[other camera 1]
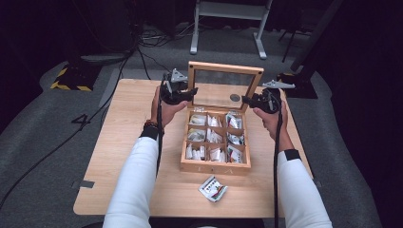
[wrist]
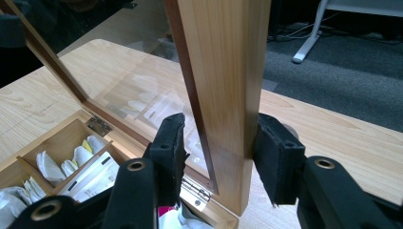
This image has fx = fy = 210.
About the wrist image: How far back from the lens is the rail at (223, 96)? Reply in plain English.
Measured from the camera, the rail at (223, 96) is 64 millimetres away.
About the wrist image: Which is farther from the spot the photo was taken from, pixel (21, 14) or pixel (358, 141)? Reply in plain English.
Out of pixel (21, 14) and pixel (358, 141), the one further from the camera is pixel (358, 141).
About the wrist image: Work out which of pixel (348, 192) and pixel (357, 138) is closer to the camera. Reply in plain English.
Of pixel (348, 192) and pixel (357, 138), nearest the camera position is pixel (348, 192).
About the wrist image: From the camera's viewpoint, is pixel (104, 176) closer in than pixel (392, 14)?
Yep
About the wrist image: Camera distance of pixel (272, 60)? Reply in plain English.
Pixel (272, 60) appears at a camera distance of 1563 millimetres.
